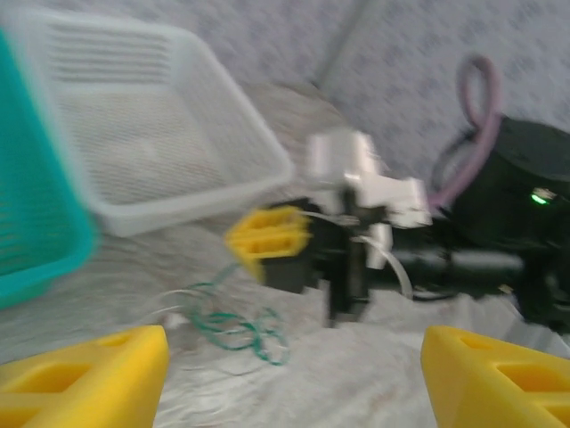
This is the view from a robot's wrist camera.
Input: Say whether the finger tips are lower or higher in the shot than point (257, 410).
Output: higher
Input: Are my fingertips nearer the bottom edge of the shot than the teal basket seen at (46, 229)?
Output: yes
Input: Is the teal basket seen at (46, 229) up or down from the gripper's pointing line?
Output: down
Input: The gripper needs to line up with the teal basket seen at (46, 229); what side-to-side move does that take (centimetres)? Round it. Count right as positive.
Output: -25
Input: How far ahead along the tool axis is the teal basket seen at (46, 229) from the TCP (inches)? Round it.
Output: 9
